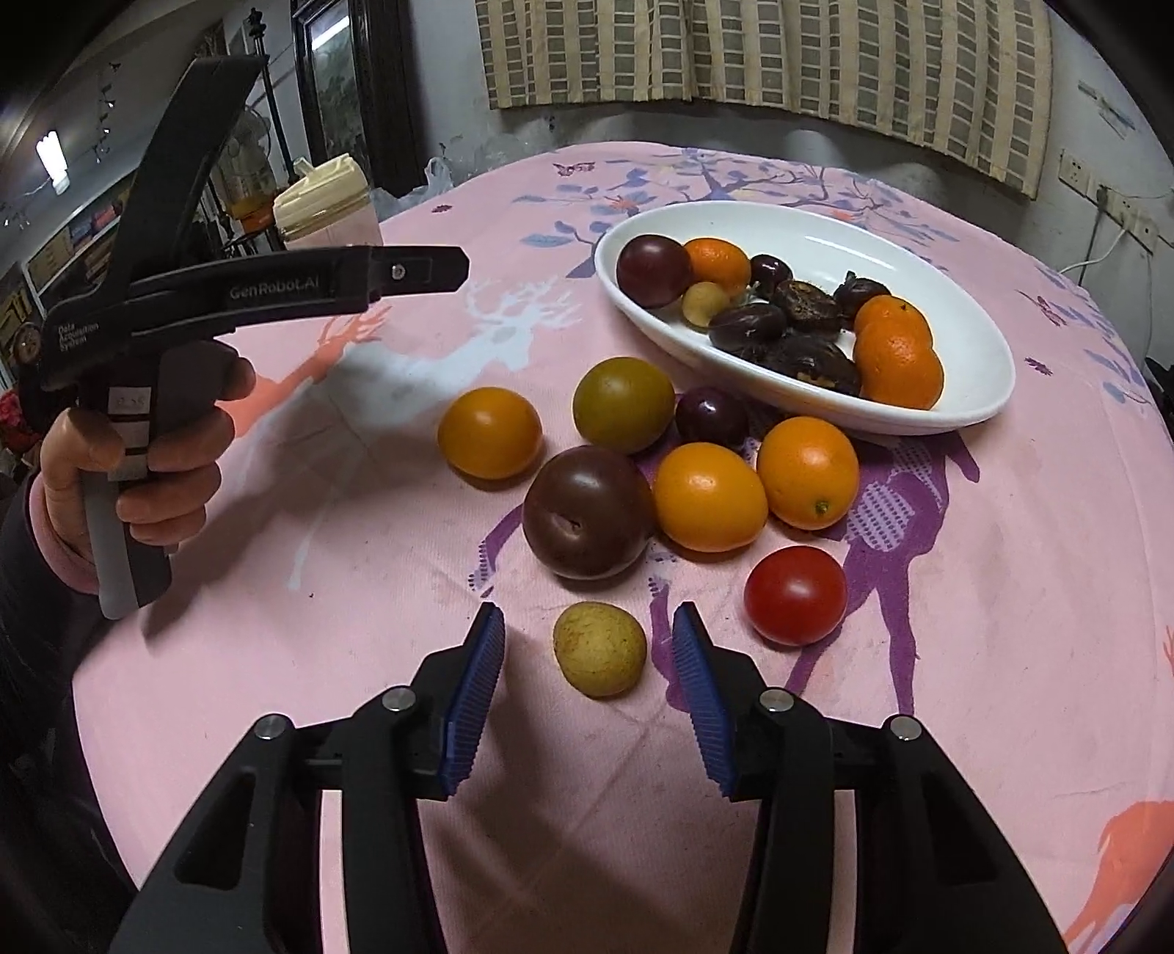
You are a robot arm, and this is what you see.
The physical width of the large dark plum comes out to 4 cm.
Along the camera's viewing axis, the small yellowish fruit is 11 cm out.
Taking depth into account, the red tomato located at (797,597) and the small yellowish fruit located at (600,647) are 6 cm apart.
